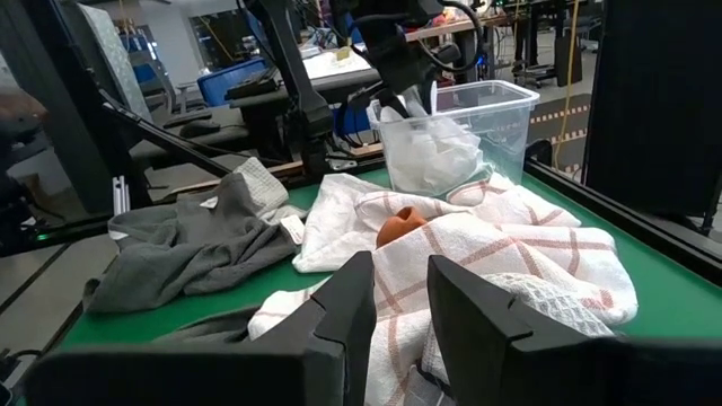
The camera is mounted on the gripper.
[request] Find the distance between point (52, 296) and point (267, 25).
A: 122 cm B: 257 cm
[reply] B
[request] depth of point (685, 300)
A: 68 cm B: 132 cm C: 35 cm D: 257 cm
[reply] C
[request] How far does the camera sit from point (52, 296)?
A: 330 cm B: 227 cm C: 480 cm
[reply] B
